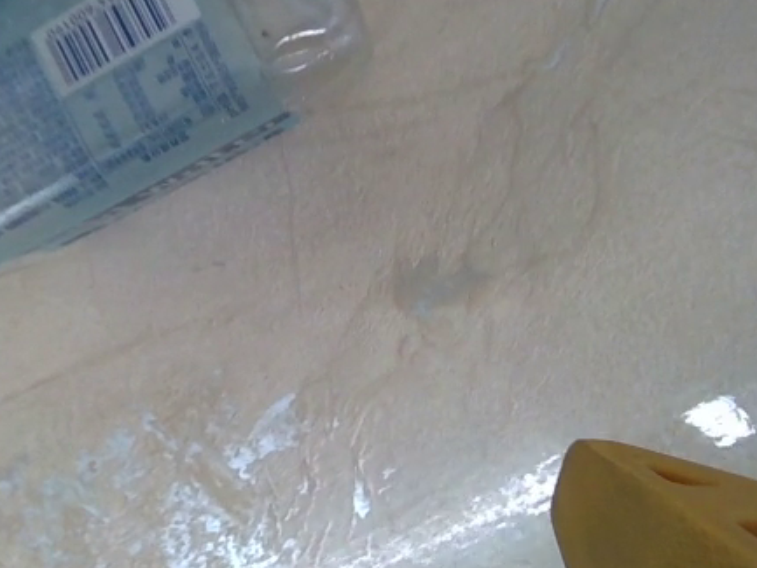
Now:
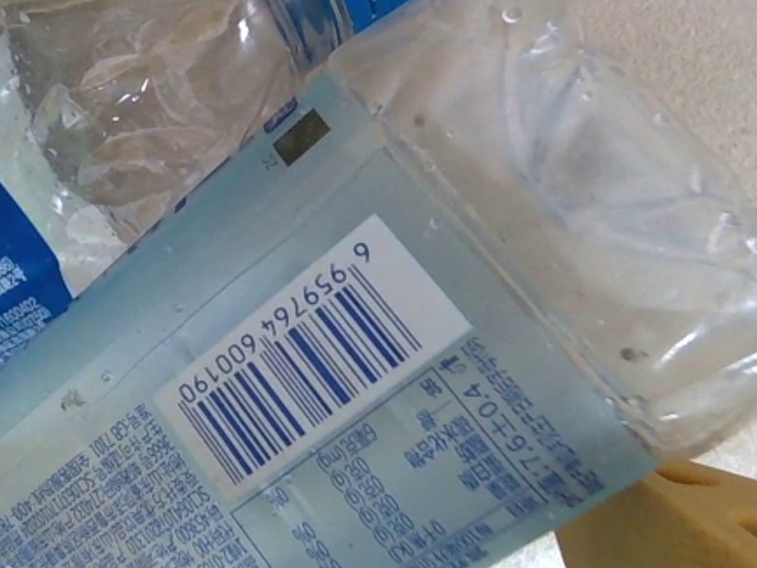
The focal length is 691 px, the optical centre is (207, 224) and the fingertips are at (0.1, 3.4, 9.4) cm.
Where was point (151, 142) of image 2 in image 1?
out of view
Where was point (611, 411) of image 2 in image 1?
[254, 63]
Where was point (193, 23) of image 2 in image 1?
out of view
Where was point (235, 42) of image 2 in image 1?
out of view
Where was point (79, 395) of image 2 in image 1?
out of view
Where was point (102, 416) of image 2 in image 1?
[0, 43]
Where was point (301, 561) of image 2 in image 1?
[95, 130]
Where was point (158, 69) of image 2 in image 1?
out of view
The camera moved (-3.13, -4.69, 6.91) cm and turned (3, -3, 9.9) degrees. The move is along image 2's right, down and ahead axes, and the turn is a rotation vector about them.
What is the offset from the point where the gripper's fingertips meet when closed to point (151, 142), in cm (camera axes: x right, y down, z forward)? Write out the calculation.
In image 1: out of view, so can't triangulate
Depth ≈ 10.5 cm
Right of the camera = (x - centre x) * depth / focal length = (151 - 207) * 10.5 / 691 = -0.9 cm
Down from the camera = (y - centre y) * depth / focal length = (142 - 224) * 10.5 / 691 = -1.2 cm
From the fingertips = (right, down, depth) - fingertips = (-0.9, -1.2, 10.5) - (0.1, 3.4, 9.4) = (-1.0, -4.6, 1.1) cm
If I closed now, would that point be between the fingertips? no
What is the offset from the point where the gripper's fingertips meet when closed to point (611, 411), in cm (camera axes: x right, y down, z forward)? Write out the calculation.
In image 1: (254, 63)
Lens distortion: small
Without the rotation = (254, 63) rotated by (-3, 3, -9.9) degrees = (264, 91)
Shift in x = 264 - 611 = -347 px
Pixels from centre = 264 - 207 = 57 px
Depth = (focal length * move right - pixels from centre * move ahead) / shift = (691 * (-3.13) - 57 * 6.91) / (-347) = (-2162.83 - 393.87) / (-347) = -2556.7 / (-347) = 7.4 cm
Right of the camera = (x - centre x) * depth / focal length = (611 - 207) * 7.4 / 691 = 4.3 cm
Down from the camera = (y - centre y) * depth / focal length = (411 - 224) * 7.4 / 691 = 2.0 cm
From the fingertips = (right, down, depth) - fingertips = (4.3, 2.0, 7.4) - (0.1, 3.4, 9.4) = (4.2, -1.4, -2.0) cm
If I closed now, would that point be between the fingertips? no
